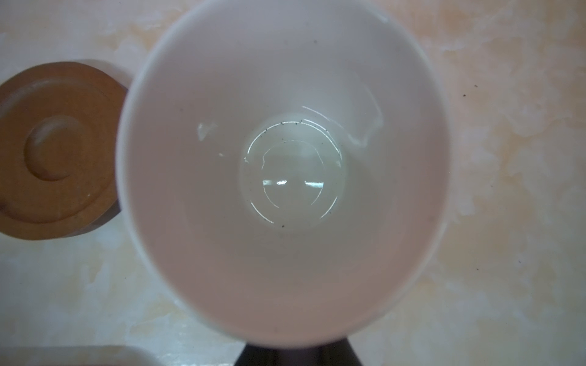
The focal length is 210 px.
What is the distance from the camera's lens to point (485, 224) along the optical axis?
0.145m

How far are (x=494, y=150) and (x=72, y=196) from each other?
0.961ft

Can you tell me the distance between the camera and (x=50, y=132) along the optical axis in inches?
5.37

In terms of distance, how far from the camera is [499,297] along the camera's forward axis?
138mm

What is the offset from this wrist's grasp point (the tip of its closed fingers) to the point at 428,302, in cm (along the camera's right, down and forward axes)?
(8.9, 2.7, 4.1)

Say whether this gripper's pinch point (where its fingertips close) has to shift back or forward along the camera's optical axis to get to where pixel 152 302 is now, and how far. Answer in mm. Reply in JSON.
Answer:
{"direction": "forward", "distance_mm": 37}

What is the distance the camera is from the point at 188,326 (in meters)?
0.131

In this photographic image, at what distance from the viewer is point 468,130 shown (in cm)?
15.5

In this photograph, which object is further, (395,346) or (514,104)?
(514,104)

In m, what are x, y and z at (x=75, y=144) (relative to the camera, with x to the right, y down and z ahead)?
(-0.145, -0.020, 0.136)

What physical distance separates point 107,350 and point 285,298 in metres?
0.136

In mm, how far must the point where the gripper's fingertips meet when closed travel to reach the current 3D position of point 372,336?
77

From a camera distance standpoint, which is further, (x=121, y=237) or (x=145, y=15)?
(x=145, y=15)

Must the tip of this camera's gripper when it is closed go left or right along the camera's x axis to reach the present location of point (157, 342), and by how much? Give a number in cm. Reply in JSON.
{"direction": "left", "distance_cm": 8.7}

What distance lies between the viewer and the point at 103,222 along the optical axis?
13.6cm

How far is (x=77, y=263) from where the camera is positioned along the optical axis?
0.134m

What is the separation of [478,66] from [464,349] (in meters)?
0.193

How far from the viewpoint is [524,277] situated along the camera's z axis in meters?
0.141

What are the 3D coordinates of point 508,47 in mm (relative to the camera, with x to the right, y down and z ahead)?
(176, -100, 168)

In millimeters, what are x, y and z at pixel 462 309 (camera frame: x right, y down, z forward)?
(113, 82, 137)

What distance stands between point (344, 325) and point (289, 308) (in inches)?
0.76

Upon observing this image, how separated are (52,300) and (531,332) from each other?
31.2cm

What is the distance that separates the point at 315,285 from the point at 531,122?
20.5 cm

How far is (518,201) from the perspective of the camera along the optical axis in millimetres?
148

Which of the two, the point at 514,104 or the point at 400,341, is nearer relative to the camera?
the point at 400,341
